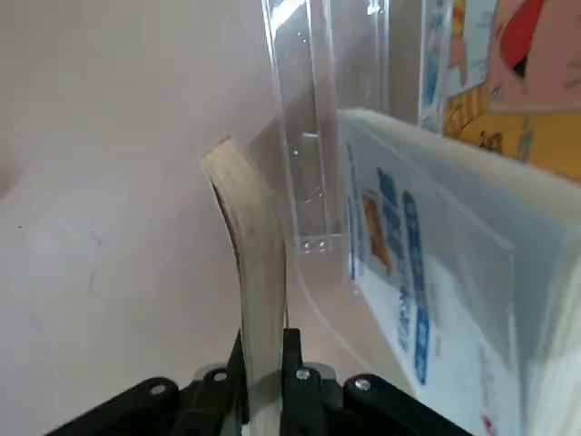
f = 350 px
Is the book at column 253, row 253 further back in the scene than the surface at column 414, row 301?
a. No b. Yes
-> a.
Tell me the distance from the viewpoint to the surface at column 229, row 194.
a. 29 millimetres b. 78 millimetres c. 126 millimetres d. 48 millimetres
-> c.
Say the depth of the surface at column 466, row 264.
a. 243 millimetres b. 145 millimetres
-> b.
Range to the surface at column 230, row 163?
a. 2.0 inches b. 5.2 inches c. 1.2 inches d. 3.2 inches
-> b.
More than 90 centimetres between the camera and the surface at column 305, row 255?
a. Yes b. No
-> b.
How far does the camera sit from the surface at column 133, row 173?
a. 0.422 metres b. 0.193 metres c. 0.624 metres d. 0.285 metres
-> a.
